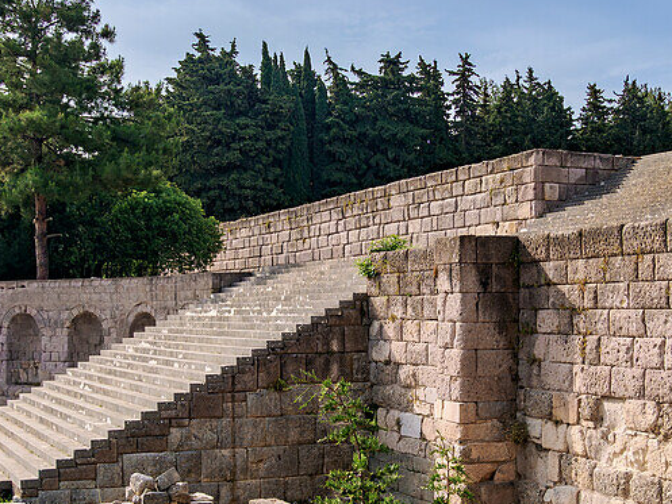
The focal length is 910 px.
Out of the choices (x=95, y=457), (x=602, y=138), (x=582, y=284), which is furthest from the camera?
(x=602, y=138)

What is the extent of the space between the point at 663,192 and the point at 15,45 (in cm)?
1839

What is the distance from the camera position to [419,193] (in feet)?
56.9

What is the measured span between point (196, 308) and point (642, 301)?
12.2 metres

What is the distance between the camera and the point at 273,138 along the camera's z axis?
35.1m

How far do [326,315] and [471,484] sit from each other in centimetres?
324

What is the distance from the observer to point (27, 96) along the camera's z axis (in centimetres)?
2442

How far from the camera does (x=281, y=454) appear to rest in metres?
11.3

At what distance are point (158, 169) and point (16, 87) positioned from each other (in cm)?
423

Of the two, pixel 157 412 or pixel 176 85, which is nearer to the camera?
pixel 157 412

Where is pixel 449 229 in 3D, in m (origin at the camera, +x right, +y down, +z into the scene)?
(2.06, -0.40, 16.49)

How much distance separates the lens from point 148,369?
48.7 ft

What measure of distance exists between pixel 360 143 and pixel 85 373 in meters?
21.5

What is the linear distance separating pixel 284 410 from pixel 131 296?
1152cm

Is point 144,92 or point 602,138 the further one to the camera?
point 602,138

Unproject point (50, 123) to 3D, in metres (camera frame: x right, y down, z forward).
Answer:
(-7.26, -3.25, 23.64)

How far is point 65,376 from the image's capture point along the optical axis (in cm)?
1743

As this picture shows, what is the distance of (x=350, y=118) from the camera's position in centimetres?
3688

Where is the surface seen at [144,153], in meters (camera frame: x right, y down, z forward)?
(-5.15, -2.63, 24.80)

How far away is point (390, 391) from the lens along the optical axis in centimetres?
1124

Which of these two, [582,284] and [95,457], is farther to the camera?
[95,457]

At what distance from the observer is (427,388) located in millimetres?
10359

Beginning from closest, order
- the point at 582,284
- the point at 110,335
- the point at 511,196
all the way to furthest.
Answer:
the point at 582,284, the point at 511,196, the point at 110,335
